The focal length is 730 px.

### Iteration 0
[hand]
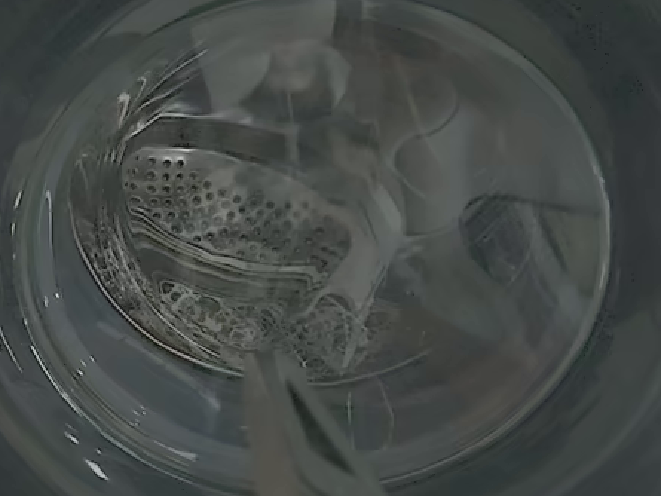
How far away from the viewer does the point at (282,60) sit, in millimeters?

357 mm

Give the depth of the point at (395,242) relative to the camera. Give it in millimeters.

423 mm


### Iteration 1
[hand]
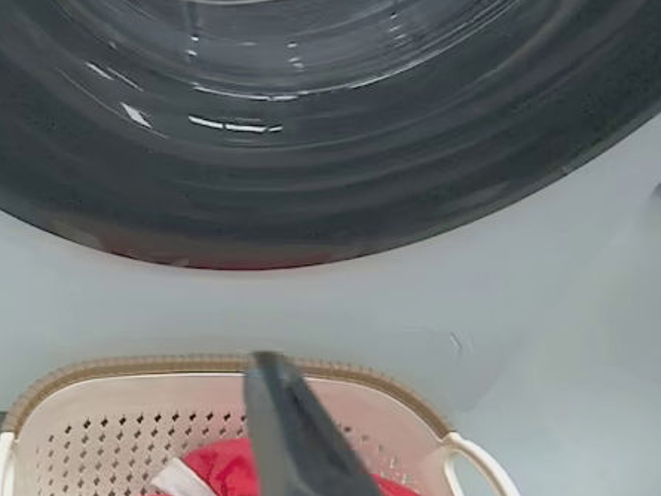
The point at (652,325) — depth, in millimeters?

963 mm

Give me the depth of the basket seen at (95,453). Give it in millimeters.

462 mm

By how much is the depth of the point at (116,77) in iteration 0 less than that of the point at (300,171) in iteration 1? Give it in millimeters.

74 mm

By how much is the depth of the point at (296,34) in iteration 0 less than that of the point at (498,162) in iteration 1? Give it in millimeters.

106 mm


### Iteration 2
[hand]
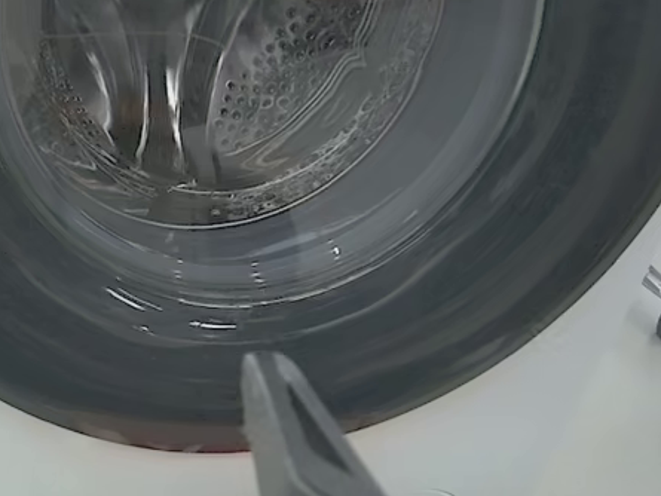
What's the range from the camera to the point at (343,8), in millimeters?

455 mm

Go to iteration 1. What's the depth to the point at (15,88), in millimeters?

335 mm

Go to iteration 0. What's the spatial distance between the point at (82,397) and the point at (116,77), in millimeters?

197 mm

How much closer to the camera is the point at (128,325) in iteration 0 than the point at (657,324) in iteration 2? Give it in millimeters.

861 mm

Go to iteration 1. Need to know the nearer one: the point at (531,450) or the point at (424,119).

The point at (424,119)

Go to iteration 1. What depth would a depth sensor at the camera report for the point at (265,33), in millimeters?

403 mm

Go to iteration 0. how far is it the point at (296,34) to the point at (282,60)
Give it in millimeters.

15 mm

